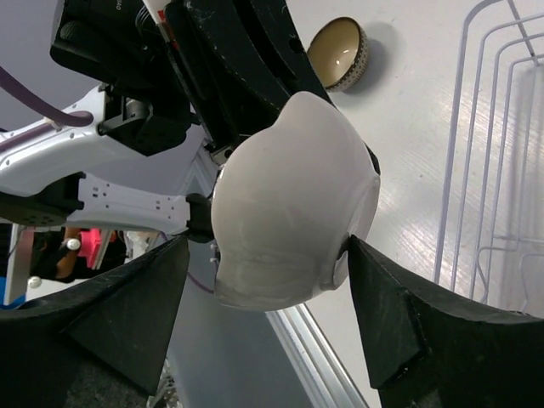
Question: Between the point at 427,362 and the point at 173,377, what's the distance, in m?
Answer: 0.962

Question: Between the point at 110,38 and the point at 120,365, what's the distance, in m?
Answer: 0.206

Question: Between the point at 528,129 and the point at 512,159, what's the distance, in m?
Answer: 0.034

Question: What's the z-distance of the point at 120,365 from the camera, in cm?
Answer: 8.7

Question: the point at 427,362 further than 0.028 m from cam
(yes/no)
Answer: yes

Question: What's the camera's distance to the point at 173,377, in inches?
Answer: 34.3

